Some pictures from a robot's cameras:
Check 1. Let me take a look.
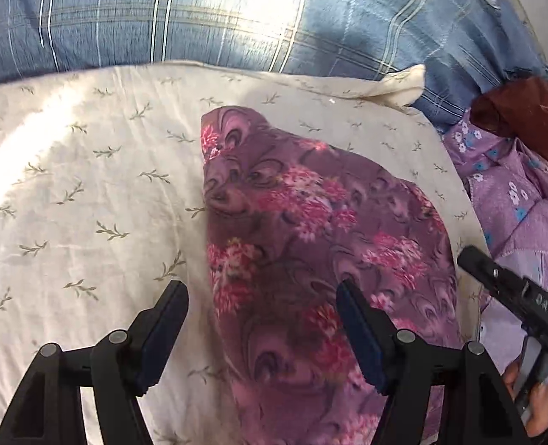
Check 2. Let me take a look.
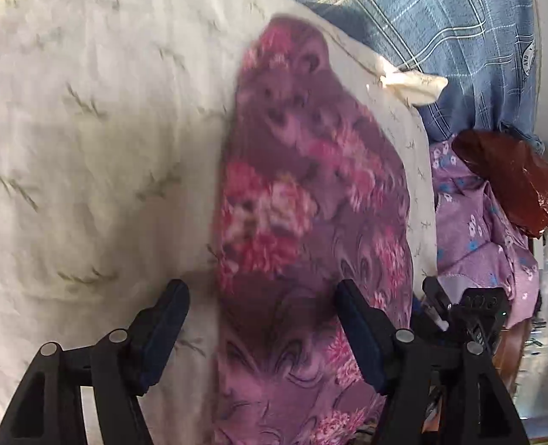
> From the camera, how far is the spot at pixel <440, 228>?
~388 millimetres
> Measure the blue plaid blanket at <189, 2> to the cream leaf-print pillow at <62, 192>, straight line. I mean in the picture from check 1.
~260 millimetres
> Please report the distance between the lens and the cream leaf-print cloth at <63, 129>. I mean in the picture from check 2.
~73 millimetres
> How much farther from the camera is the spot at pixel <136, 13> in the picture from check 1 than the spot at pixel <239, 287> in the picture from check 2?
97 millimetres
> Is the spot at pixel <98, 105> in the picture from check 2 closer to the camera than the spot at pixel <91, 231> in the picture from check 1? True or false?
True
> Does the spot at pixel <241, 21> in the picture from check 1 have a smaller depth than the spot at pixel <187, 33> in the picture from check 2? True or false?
False
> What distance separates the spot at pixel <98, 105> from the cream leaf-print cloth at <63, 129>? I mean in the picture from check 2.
~20 millimetres
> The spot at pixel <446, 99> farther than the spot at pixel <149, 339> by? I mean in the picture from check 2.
~295 millimetres
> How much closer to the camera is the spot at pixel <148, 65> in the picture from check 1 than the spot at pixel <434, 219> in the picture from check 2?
137 millimetres
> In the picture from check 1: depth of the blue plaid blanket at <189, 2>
~218 millimetres
